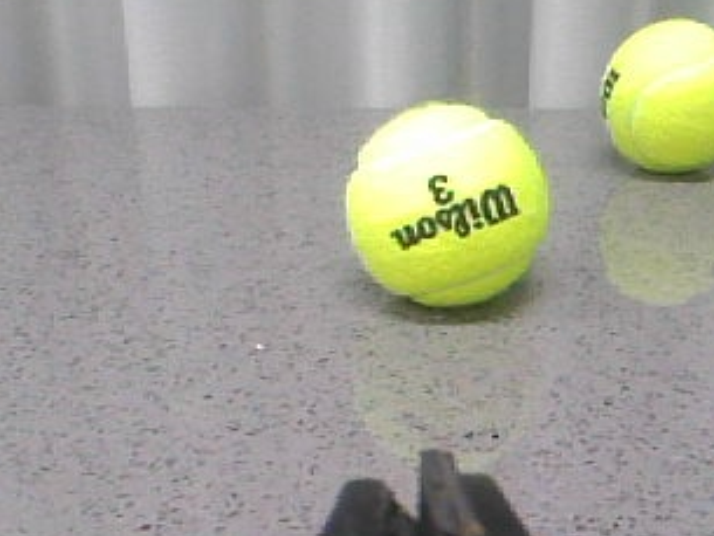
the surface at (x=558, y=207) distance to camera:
48.0 cm
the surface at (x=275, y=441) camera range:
30.7 cm
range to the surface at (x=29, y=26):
66.1 cm
